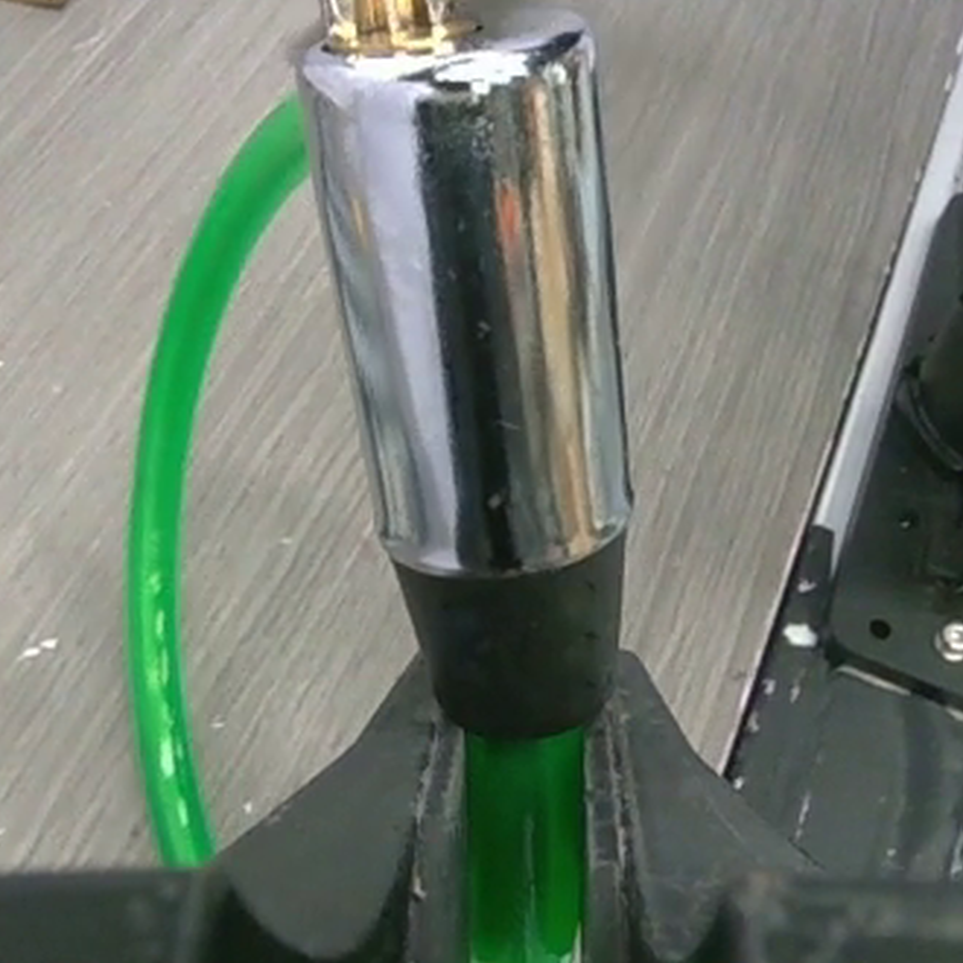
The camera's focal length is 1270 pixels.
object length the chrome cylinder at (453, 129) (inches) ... 1.6
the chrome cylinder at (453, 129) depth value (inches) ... 3.3
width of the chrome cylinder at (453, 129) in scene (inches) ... 0.8
